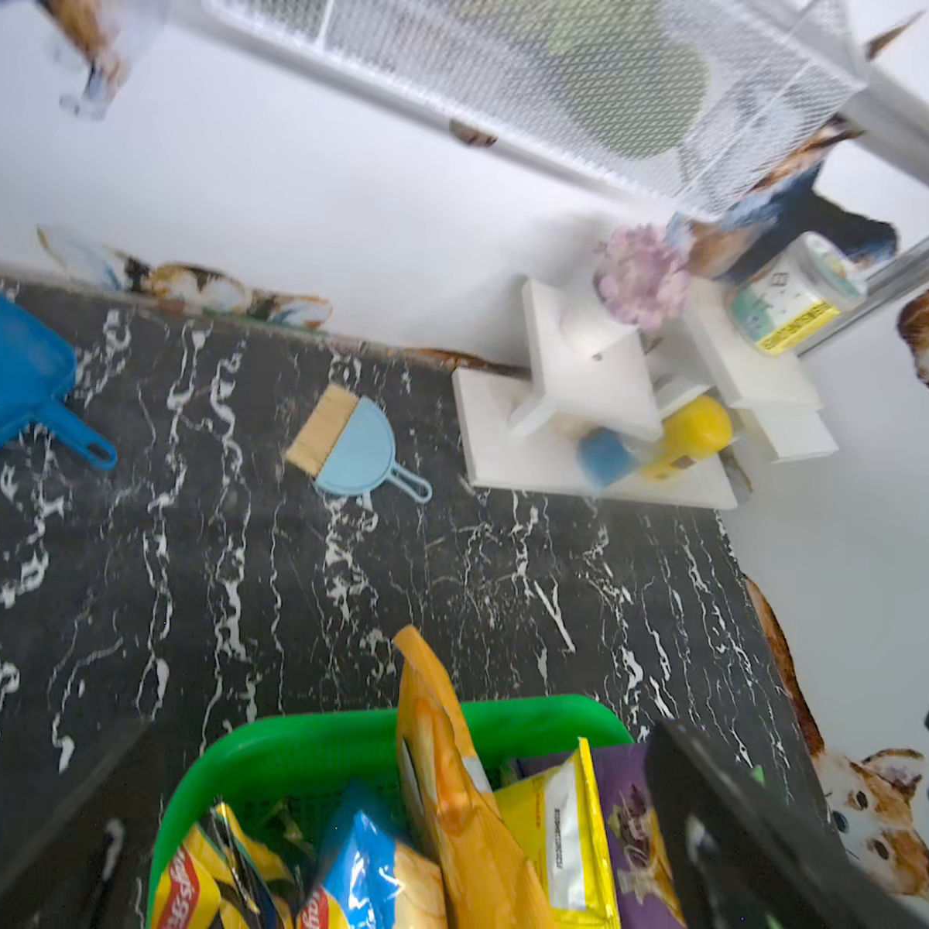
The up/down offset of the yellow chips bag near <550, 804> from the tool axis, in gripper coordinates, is 20 centimetres down.
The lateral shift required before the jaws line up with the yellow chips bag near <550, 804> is 8 centimetres right.
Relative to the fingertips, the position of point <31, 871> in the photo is lower.
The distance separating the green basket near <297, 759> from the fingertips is 31 centimetres.
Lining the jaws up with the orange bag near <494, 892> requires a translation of 4 centimetres right and 18 centimetres down.
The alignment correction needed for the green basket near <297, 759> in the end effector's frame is 8 centimetres left and 25 centimetres down.
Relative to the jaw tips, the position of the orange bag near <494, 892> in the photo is lower.
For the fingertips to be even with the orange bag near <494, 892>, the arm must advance 6 centimetres.
